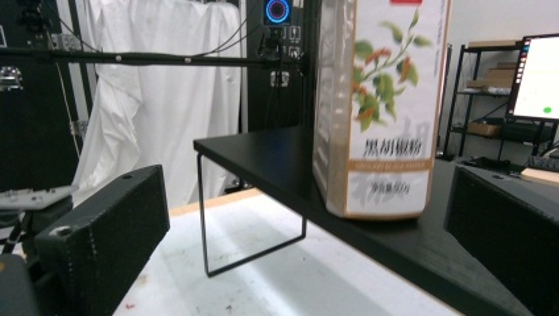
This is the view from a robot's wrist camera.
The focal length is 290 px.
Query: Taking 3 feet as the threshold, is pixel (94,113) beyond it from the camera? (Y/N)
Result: Y.
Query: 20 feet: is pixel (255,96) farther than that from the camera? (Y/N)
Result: N.
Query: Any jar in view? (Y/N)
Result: Y.
